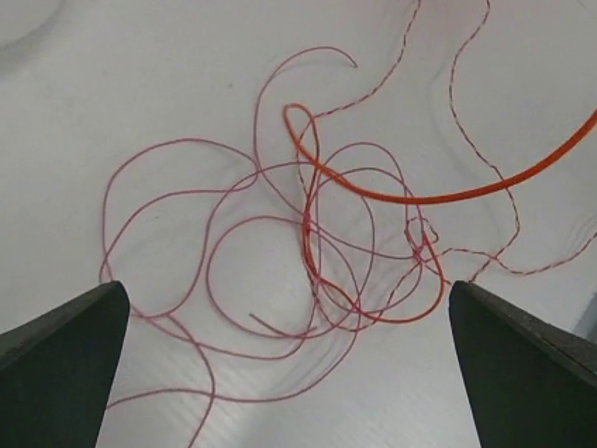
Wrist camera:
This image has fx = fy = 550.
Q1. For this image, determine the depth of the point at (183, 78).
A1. 0.338 m

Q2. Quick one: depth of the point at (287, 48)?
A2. 0.365 m

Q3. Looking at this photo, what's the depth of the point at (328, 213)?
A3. 0.329 m

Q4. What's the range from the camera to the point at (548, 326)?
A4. 0.110 m

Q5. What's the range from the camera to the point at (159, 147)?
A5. 0.319 m

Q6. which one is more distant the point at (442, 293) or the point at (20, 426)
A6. The point at (442, 293)

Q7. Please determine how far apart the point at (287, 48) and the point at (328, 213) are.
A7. 0.118 m

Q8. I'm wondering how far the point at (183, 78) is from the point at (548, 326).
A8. 0.280 m

